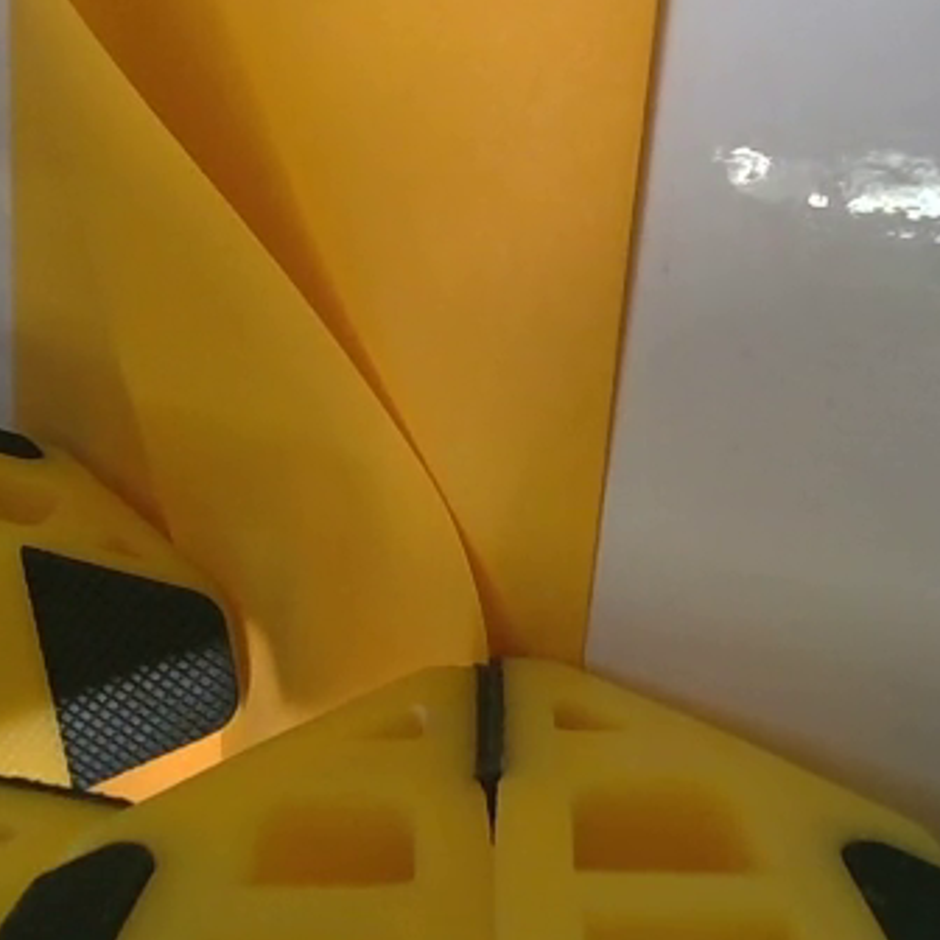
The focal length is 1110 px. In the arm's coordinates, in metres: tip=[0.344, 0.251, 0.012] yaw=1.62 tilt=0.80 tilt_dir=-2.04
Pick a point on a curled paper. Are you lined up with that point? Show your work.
Curled paper: pixel (415, 197)
Going straight down, the gripper lands at: (515, 715)
Error right in the picture: about -0.008 m
Error up in the picture: about 0.044 m
Picture right, in the arm's axes = (cos(yaw), sin(yaw)) = (cos(1.62), sin(1.62)) = (-0.049, 0.999)
Picture up, in the arm's axes = (-sin(yaw), cos(yaw)) = (-0.999, -0.049)
Move = error right * picture right + error up * picture up = -0.008 * (-0.049, 0.999) + 0.044 * (-0.999, -0.049) = (-0.044, -0.010) m
Target = tip + move = (0.344, 0.251) + (-0.044, -0.010) = (0.300, 0.241) m
Length of the move = sqrt((-0.044)^2 + (-0.010)^2) = 0.045 m
Lined up (within 0.02 m)? 0.045 >= 0.02, so no
